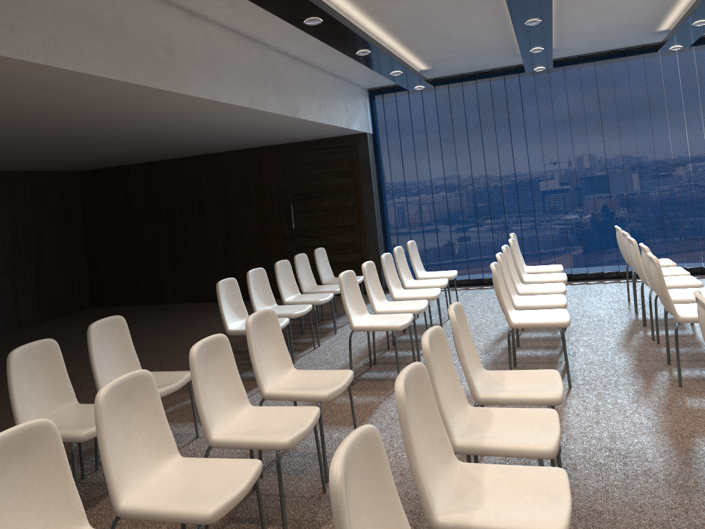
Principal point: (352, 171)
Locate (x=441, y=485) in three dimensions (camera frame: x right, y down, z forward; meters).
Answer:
(0.33, 1.15, 2.21)

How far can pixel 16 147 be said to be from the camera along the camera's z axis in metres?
6.77

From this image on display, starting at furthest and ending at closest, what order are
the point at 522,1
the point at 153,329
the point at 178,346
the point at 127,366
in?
1. the point at 153,329
2. the point at 178,346
3. the point at 522,1
4. the point at 127,366

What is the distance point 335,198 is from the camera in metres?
9.38

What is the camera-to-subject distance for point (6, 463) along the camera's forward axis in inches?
79.2

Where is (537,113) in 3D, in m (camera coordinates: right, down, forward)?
(2.65, -0.83, 8.65)

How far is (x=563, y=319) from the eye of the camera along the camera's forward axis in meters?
4.47

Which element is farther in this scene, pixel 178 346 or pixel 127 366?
pixel 178 346

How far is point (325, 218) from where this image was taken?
9431 mm

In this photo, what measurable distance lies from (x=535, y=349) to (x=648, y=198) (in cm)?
382

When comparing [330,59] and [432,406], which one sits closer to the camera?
[432,406]

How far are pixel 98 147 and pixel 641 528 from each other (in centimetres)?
691

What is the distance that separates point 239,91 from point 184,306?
5583 mm

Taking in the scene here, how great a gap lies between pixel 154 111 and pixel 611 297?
5615 millimetres

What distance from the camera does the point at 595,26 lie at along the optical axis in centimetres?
681

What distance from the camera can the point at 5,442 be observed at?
2.01 m

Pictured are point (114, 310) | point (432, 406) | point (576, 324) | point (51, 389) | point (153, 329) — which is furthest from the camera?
point (114, 310)

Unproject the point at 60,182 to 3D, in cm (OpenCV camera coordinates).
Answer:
(-505, 20, 1044)

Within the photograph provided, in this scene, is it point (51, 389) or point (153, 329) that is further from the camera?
point (153, 329)

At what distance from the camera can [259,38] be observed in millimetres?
5854

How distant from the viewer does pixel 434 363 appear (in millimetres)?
2818

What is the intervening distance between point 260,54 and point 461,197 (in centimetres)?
419

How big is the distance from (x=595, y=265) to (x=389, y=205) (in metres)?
3.07
